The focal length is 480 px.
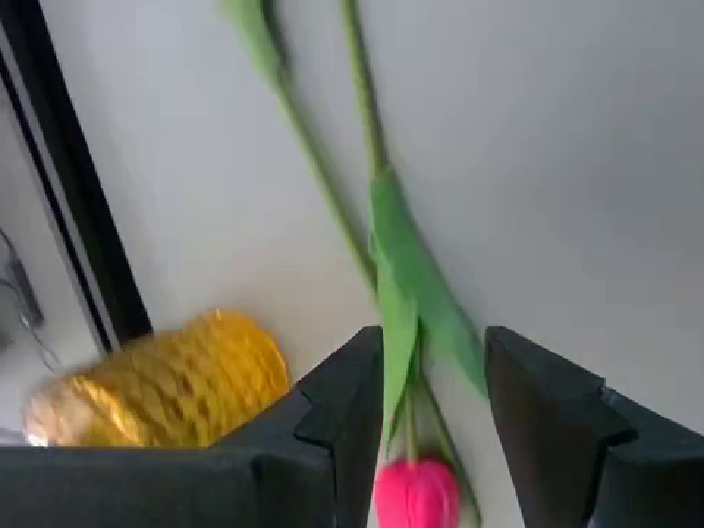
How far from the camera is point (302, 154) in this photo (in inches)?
6.84

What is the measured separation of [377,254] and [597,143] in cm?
7.7

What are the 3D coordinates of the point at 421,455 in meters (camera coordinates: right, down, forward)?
(0.028, 0.076, 0.186)

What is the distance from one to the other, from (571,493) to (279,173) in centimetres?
14.6

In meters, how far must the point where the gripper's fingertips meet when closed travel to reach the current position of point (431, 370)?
0.073

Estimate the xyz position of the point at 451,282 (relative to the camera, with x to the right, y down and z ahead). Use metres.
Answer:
(0.034, 0.006, 0.161)

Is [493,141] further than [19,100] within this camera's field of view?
No

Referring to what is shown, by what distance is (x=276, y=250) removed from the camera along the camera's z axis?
19.6cm

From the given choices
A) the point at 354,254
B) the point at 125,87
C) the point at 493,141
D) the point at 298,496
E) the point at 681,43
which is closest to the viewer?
the point at 298,496

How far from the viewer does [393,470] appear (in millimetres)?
185

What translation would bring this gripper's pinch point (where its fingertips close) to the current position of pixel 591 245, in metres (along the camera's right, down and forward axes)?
(0.050, -0.026, 0.027)

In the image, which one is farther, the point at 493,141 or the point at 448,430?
the point at 448,430

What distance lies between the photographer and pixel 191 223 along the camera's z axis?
21.4 cm

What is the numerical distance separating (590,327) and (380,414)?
0.089 m

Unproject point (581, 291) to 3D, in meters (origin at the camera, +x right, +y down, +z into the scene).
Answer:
(0.071, 0.008, 0.140)

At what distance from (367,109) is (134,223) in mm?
135

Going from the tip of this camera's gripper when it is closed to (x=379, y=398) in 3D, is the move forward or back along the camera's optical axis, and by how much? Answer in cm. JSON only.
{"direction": "back", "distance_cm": 2.5}

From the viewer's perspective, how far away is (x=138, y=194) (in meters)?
0.224

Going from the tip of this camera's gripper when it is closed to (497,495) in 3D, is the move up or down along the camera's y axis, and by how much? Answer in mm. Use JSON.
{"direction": "down", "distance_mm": 72}

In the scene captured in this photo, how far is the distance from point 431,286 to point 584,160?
61 mm

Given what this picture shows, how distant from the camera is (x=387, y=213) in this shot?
15.8cm

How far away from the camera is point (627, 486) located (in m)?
0.052

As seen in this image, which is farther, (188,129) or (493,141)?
(188,129)

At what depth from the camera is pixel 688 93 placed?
0.363 feet

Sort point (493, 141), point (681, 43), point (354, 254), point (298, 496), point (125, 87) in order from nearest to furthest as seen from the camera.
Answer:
point (298, 496) < point (681, 43) < point (493, 141) < point (354, 254) < point (125, 87)

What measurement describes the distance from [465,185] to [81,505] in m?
0.131

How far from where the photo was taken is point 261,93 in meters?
0.173
